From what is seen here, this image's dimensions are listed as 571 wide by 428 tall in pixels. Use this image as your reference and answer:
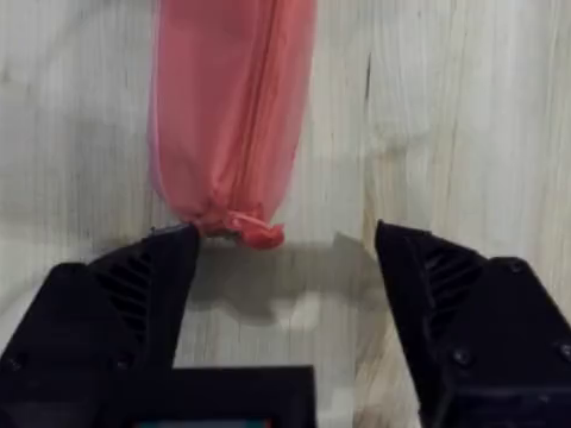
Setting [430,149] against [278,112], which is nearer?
[278,112]

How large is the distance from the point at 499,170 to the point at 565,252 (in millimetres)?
82

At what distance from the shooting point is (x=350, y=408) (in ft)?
0.94

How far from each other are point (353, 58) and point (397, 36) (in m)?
0.04

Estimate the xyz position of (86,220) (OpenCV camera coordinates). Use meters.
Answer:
(-0.113, 0.004, 0.247)

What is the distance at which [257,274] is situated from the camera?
0.884 ft

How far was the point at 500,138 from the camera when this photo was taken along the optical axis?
30.5cm

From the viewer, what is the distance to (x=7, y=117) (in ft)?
0.78

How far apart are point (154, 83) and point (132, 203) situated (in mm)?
70

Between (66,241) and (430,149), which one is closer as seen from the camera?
(66,241)

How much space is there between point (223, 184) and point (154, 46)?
0.12m

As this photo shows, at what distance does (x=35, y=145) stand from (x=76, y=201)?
3.8 centimetres

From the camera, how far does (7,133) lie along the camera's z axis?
0.24 metres

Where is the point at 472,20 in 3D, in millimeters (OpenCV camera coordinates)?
(129, -133, 298)

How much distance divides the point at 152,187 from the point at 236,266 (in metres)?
0.07

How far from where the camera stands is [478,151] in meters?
0.30

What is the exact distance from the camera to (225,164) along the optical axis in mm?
186

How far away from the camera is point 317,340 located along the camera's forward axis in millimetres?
279

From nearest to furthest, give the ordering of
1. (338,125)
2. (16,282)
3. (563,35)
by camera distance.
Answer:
(16,282) → (338,125) → (563,35)

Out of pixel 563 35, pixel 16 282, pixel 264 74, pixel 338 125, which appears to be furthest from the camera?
pixel 563 35

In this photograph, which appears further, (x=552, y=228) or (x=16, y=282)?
(x=552, y=228)

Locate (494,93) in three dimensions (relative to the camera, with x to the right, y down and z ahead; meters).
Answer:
(0.146, -0.085, 0.303)

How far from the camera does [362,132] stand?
0.926ft
